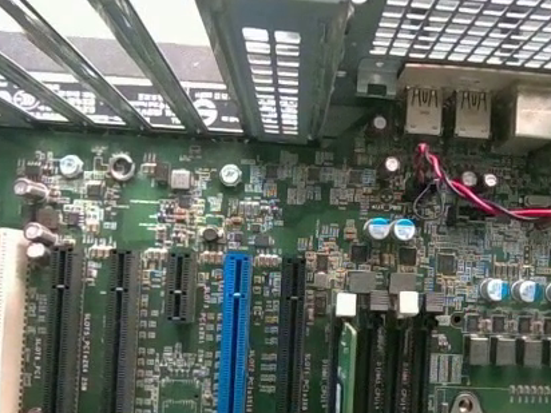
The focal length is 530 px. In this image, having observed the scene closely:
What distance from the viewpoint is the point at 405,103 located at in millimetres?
190

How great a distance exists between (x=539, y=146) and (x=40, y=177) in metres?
0.18

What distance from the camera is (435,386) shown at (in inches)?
7.53

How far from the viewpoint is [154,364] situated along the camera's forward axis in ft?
0.64

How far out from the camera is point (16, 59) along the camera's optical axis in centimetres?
14.4

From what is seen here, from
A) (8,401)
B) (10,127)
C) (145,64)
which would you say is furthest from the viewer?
(10,127)

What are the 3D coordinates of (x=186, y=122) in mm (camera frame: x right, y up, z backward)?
(-30, 29, -190)

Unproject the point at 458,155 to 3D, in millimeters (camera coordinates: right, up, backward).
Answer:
(71, 20, -200)

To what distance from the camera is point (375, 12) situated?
0.14 m

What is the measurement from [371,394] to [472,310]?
51 millimetres

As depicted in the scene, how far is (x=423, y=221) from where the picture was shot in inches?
7.84

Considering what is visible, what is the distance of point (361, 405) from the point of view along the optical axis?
0.19 m

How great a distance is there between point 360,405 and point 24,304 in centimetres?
12.9

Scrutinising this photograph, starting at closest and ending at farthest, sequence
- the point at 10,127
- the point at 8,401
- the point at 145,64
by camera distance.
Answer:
1. the point at 145,64
2. the point at 8,401
3. the point at 10,127

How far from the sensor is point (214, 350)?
19.6cm

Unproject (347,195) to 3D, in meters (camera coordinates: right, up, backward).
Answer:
(0.028, 0.004, -0.202)

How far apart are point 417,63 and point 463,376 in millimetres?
116

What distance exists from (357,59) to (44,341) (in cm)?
15.1

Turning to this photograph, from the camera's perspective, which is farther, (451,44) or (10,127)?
(10,127)

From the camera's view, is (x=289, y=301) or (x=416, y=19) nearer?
(x=416, y=19)

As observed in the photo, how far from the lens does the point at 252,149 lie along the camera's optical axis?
0.673 ft

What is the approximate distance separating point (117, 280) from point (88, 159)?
0.05 meters
